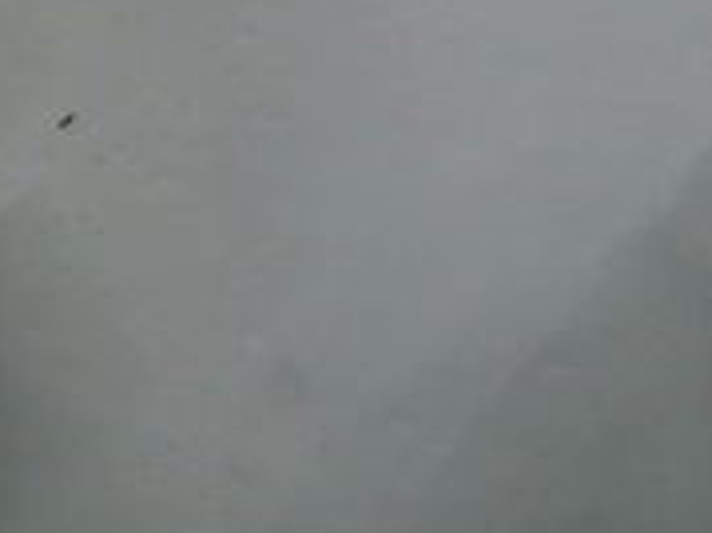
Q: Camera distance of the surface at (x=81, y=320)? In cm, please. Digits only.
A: 9.5
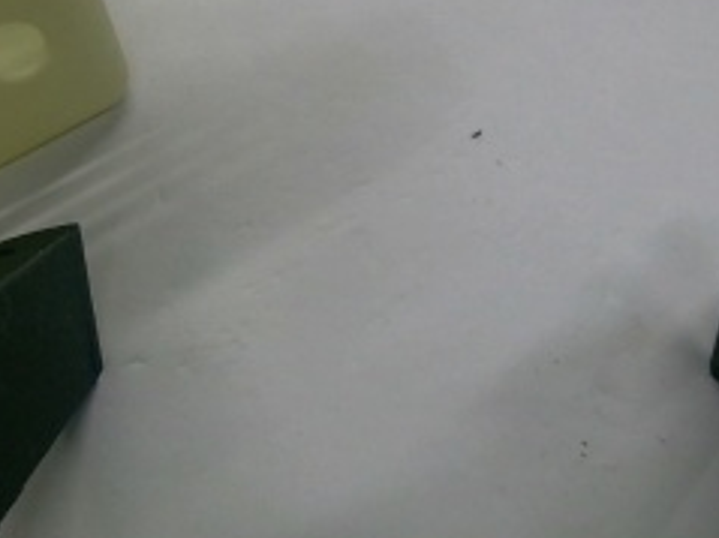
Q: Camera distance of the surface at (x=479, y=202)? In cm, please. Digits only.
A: 10.7
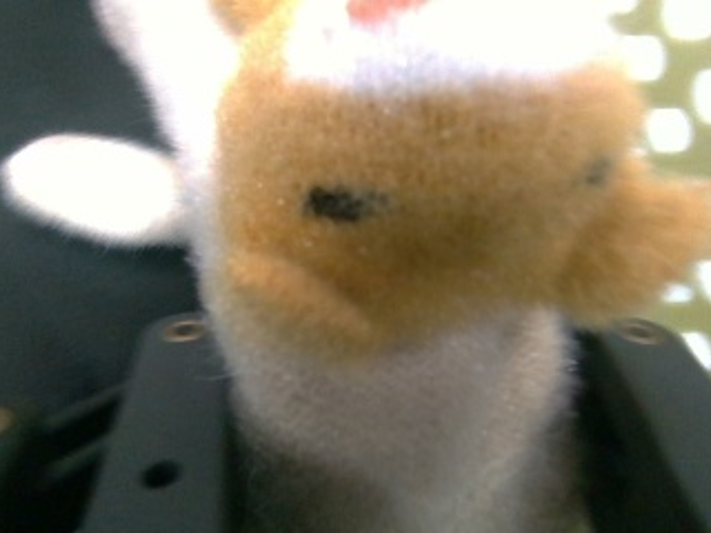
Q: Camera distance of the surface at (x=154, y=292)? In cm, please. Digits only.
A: 9.9
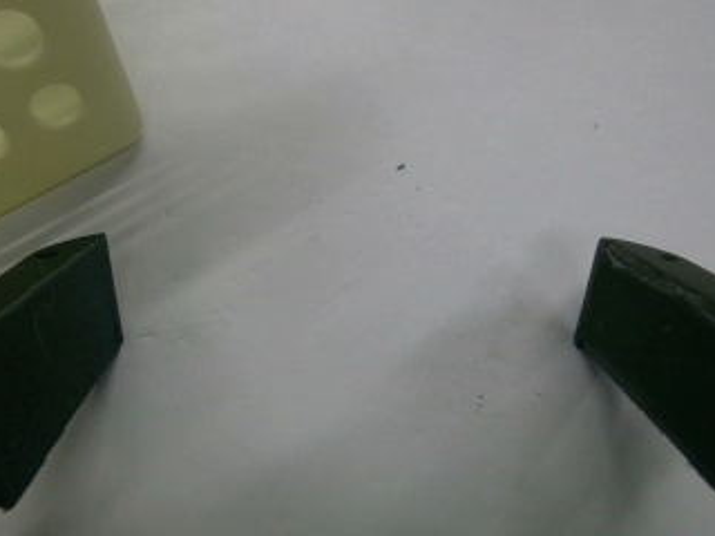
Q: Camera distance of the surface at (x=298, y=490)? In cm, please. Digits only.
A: 8.4
